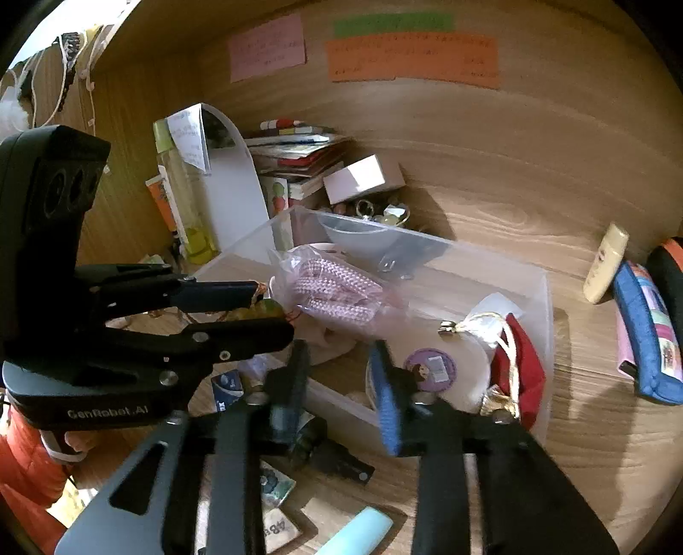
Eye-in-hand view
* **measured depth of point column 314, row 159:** 26.0 cm
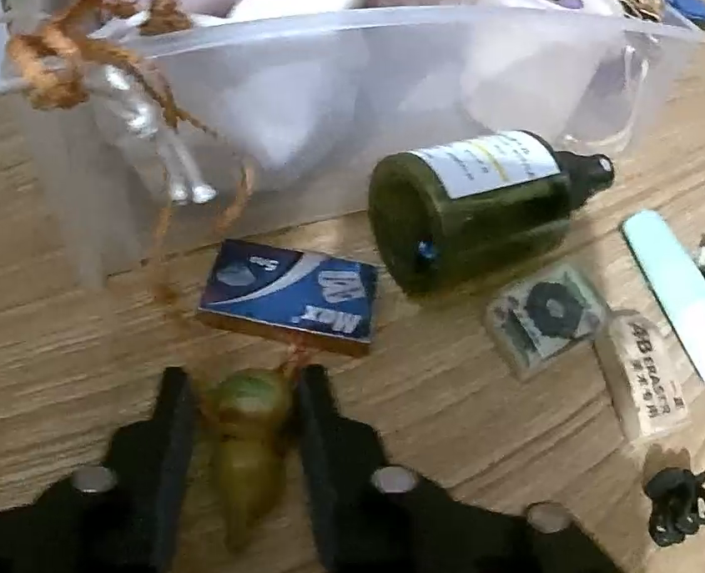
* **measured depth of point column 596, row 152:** 21.0 cm
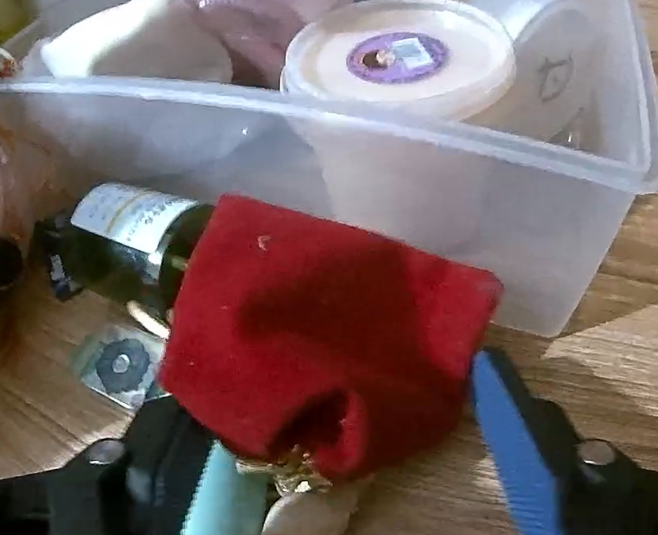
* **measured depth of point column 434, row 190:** 10.8 cm
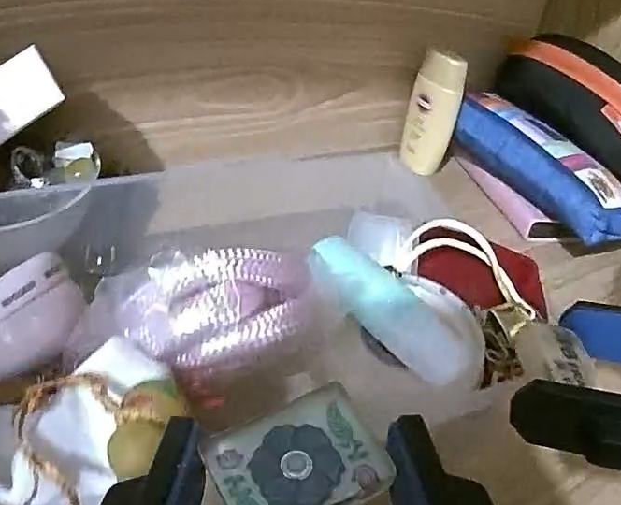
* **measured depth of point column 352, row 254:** 21.2 cm
